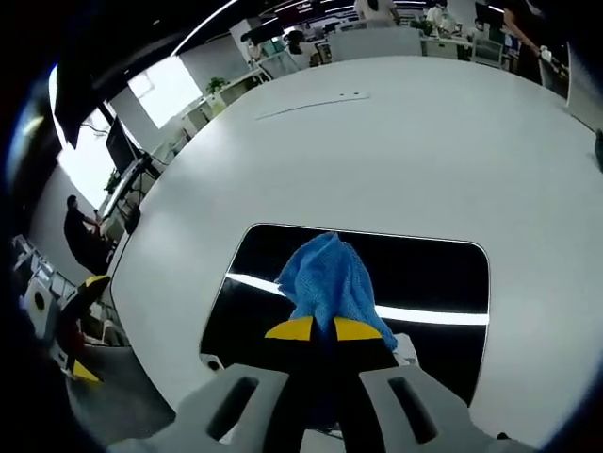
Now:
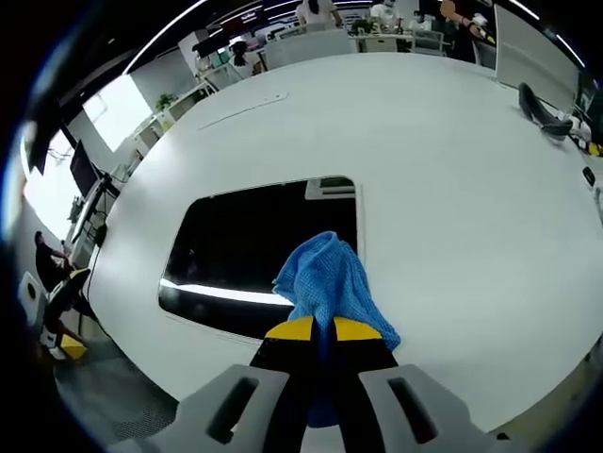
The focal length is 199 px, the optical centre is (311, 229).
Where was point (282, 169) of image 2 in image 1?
[384, 205]
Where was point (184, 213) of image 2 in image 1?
[236, 235]
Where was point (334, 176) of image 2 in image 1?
[457, 237]
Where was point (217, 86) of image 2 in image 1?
[272, 74]
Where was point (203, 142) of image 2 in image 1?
[262, 137]
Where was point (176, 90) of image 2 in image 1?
[228, 74]
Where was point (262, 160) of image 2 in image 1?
[352, 183]
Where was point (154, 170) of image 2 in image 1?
[200, 155]
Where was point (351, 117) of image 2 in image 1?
[457, 144]
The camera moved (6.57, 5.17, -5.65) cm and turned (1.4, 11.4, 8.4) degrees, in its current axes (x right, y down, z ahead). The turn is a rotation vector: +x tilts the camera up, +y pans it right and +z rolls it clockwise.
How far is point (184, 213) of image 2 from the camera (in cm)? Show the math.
Same point in image 1: (236, 235)
Lens distortion: too large to triangulate
Estimated depth ≈ 25.8 cm
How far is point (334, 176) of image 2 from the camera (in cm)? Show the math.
Same point in image 1: (457, 237)
Lens distortion: too large to triangulate
Estimated depth ≈ 20.6 cm
